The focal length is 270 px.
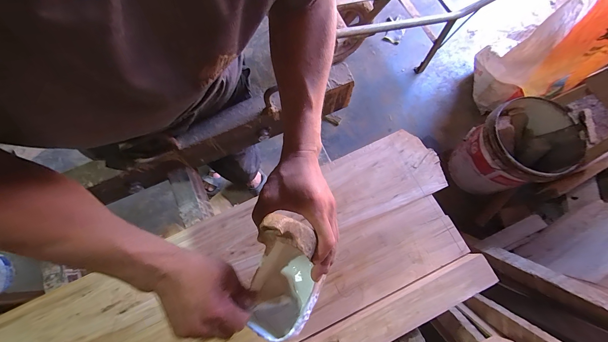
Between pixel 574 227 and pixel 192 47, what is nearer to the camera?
pixel 192 47

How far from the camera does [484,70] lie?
1.391m

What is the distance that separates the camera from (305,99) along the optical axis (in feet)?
1.100

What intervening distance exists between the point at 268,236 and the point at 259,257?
0.250 metres

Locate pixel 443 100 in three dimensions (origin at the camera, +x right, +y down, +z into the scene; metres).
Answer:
(0.756, -0.383, 1.453)

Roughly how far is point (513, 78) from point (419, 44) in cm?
49.0

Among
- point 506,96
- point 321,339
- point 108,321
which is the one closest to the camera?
point 321,339

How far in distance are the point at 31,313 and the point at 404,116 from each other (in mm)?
1459

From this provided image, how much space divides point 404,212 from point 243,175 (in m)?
0.528

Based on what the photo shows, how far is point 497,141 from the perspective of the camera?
3.197 ft

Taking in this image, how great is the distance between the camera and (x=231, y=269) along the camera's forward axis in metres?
0.339

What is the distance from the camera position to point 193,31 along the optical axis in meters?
0.213

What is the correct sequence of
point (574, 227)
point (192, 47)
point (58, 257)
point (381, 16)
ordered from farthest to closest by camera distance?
point (381, 16)
point (574, 227)
point (58, 257)
point (192, 47)

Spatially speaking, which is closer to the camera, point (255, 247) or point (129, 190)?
point (255, 247)

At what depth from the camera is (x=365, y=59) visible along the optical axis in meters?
1.463

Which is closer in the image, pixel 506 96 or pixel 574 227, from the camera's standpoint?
pixel 574 227

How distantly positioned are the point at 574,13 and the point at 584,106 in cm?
76.5

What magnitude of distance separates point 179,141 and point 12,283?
1377mm

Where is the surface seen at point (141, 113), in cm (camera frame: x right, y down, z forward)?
(-15.5, -5.5, 25.4)

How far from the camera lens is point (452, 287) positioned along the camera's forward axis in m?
0.470

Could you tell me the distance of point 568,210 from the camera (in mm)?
1188

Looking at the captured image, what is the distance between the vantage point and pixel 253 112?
1.877 feet

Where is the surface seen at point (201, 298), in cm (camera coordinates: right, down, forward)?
(-11.3, 14.1, 29.3)
